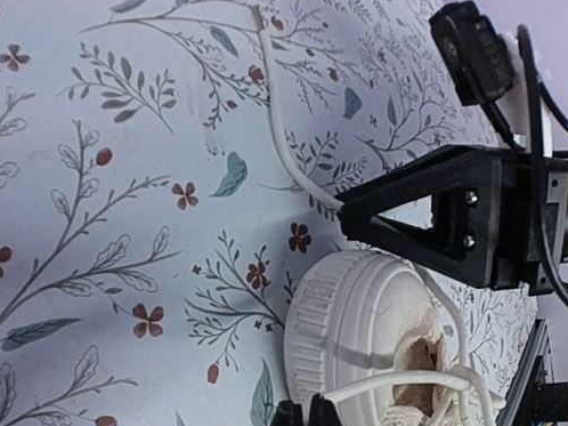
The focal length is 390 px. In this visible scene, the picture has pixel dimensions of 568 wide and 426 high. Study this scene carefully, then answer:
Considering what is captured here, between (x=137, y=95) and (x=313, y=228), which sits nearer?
(x=137, y=95)

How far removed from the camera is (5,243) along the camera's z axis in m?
0.107

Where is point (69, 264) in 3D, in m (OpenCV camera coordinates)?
(-0.076, 0.018, 0.122)

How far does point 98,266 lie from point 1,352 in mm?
47

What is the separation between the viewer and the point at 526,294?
20.85 inches

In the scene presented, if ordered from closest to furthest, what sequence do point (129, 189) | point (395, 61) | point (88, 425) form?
point (88, 425) < point (129, 189) < point (395, 61)

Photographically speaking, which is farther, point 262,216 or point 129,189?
point 262,216

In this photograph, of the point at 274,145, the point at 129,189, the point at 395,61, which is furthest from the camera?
the point at 395,61

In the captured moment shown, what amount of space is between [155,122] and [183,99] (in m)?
0.020

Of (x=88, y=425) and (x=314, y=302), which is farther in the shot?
(x=314, y=302)

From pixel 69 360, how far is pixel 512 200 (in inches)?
7.78

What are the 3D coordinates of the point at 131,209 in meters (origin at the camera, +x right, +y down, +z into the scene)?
(-0.059, -0.001, 0.144)

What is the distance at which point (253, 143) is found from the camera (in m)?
0.196

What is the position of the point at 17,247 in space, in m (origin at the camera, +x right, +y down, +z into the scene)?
(-0.090, 0.011, 0.110)

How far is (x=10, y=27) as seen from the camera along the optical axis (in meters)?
0.117

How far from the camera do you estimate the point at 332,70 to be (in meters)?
0.264

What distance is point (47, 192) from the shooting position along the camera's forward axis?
12.1 cm

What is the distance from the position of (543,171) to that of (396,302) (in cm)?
8.7

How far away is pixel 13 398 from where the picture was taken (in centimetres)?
9.6

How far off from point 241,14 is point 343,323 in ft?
0.594

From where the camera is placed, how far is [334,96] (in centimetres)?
25.8

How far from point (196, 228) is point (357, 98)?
0.175 meters

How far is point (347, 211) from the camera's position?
0.630 ft
